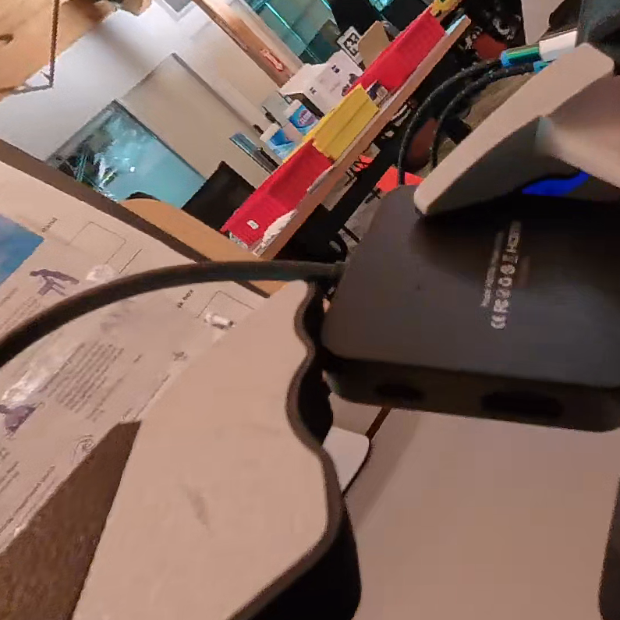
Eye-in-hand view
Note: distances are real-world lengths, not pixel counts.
distance from the point at <592, 362> to the point at <317, 86> is roughly 105.9 inches
As far as I can tell, the point at <349, 536> is 3.2 inches from the camera.
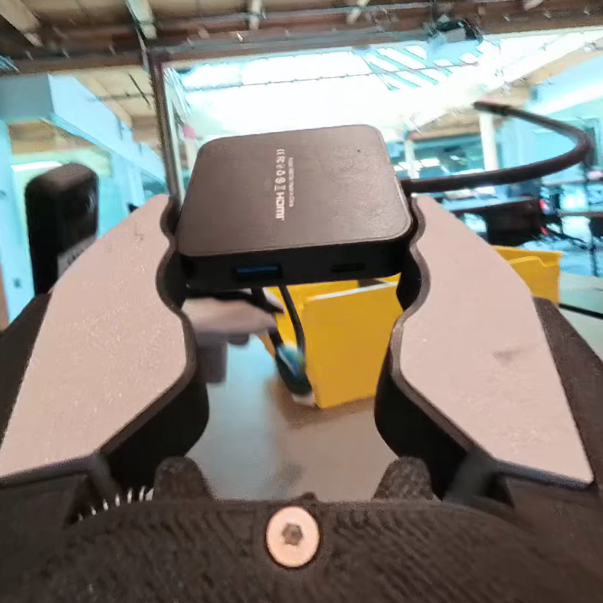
distance from the point at <342, 359> to the point at <125, 400> is roughly 13.6 inches
As far as I can tell, the point at <434, 242> is 4.1 inches from the camera.
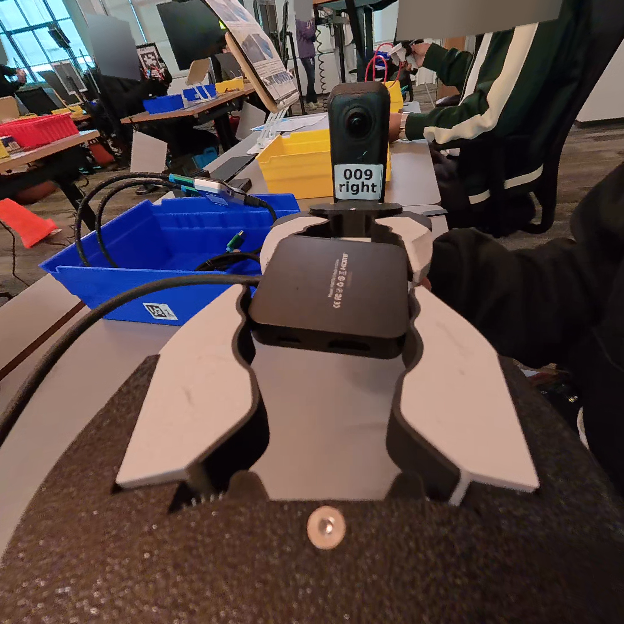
distance from the point at <563, 70> to the point at <564, 137> is roughly 6.6 inches
As far as I can tell, the point at <145, 140> is 119.2 inches from the camera.
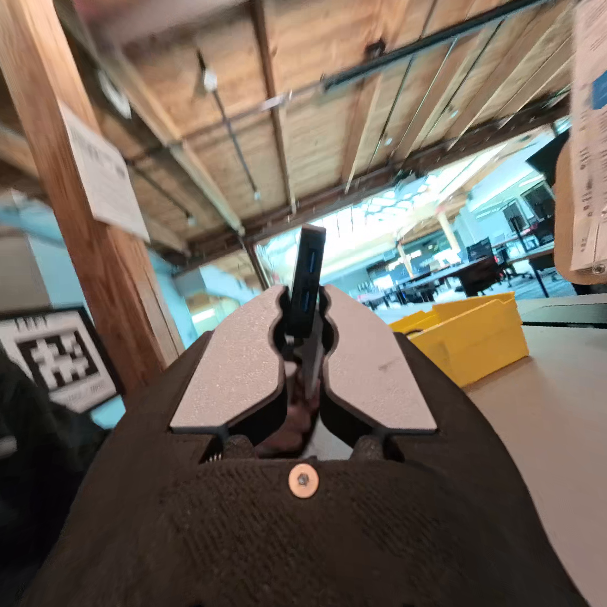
distance from the point at <324, 73> to the point at <271, 42> is roughly 38.7 inches
As far as I can tell, the point at <309, 40> is 98.5 inches from the camera.
